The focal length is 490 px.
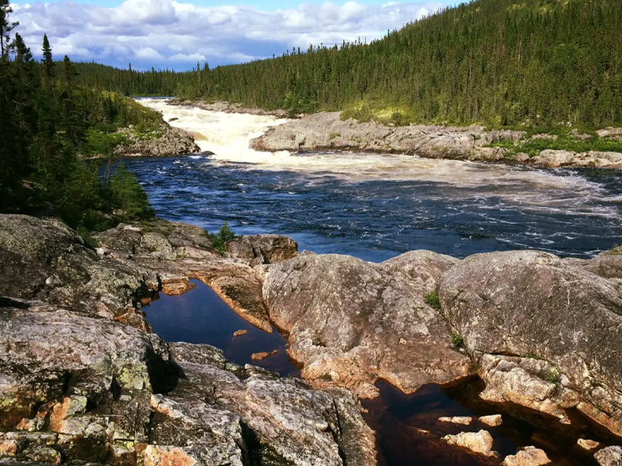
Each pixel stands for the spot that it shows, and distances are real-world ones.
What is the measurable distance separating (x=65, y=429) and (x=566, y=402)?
1324 centimetres

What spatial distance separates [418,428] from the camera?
543 inches

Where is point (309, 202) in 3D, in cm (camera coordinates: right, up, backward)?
(-18, 339, -5363)

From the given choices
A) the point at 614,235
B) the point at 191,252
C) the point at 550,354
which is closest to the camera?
the point at 550,354

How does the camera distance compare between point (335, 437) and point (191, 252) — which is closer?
point (335, 437)

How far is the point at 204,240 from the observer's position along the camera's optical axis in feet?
101

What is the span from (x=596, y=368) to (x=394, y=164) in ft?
220

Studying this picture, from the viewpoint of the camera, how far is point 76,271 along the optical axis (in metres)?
19.6

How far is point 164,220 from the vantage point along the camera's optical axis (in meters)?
37.7

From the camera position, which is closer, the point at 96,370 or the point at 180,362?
the point at 96,370

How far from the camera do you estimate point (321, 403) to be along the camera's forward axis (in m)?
12.9

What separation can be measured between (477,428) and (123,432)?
9771 millimetres

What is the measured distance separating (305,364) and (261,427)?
616cm

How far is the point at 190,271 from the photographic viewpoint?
81.4ft

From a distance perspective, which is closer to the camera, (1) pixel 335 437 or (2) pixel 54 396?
(2) pixel 54 396

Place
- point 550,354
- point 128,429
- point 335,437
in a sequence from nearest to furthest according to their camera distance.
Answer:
point 128,429 → point 335,437 → point 550,354

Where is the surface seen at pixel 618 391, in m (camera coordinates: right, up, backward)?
(8.63, -4.47, -13.51)

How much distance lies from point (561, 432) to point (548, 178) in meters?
58.7

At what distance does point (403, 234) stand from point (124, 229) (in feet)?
73.7

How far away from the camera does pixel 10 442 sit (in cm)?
808

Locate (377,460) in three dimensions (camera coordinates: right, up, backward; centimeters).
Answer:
(166, -570, -1213)

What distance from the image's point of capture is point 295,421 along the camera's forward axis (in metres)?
11.6

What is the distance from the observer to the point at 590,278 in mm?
16314
